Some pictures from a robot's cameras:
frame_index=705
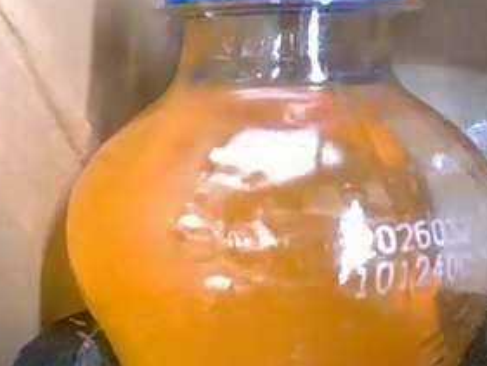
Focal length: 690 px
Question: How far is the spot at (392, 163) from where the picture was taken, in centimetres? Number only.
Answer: 8.5

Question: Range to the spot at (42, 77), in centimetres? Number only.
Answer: 9.5

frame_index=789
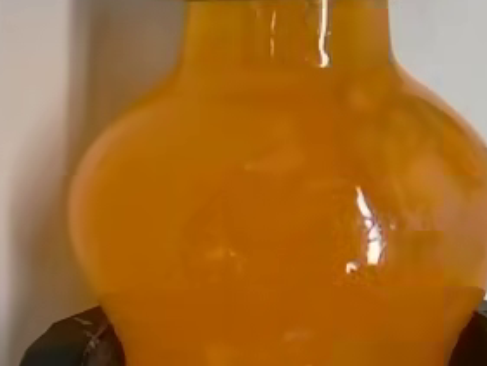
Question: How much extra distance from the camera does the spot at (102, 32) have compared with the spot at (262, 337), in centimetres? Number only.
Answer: 2.7

